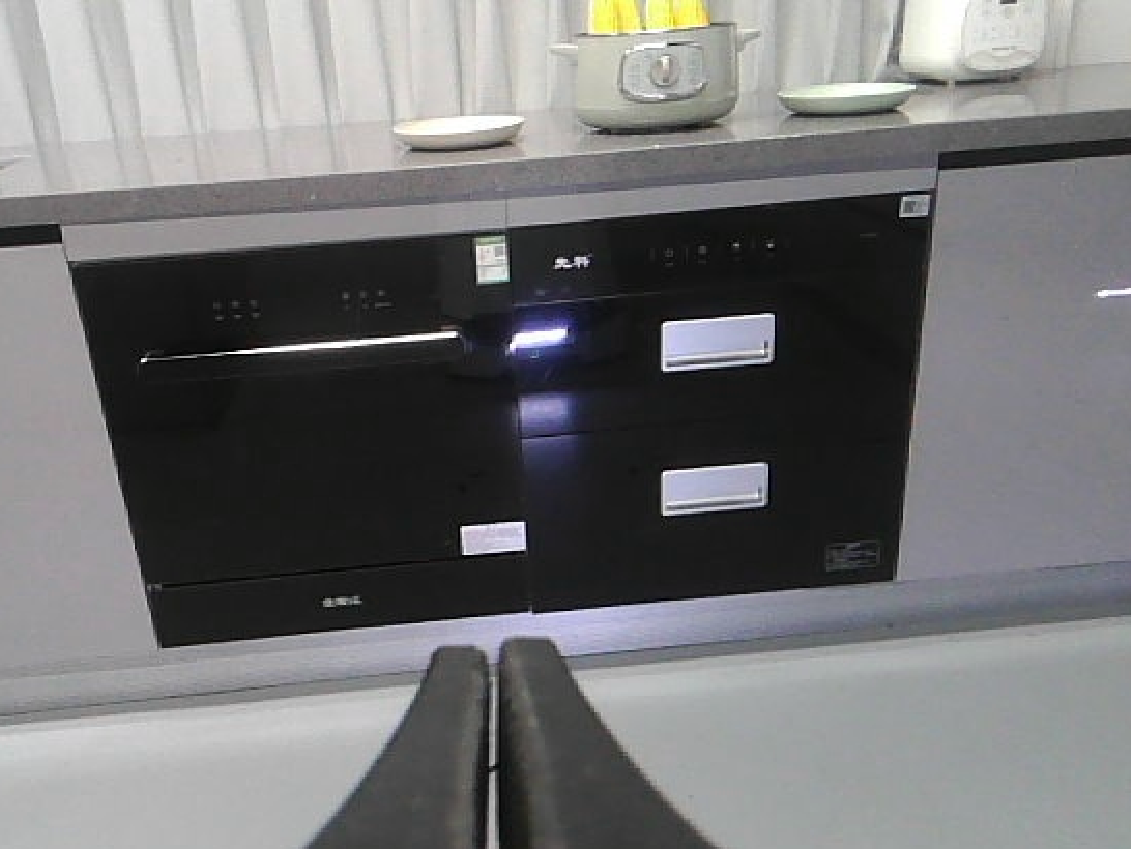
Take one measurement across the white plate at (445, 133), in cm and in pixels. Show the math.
True span ≈ 17.1 cm
Opposite edges: (399, 137), (519, 128)
Span in the image = sqrt((519 - 399)^2 + (137 - 128)^2) = 120 px
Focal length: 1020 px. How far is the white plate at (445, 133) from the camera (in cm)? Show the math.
Distance = focal length * true span / span in the image = 1020 * 17.1 / 120 = 145.3 cm
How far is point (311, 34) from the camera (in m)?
1.849
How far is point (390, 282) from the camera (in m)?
1.401
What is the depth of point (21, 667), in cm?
160.3
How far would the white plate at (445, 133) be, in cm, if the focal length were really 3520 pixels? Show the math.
Distance = focal length * true span / span in the image = 3520 * 17.1 / 120 = 501.6 cm
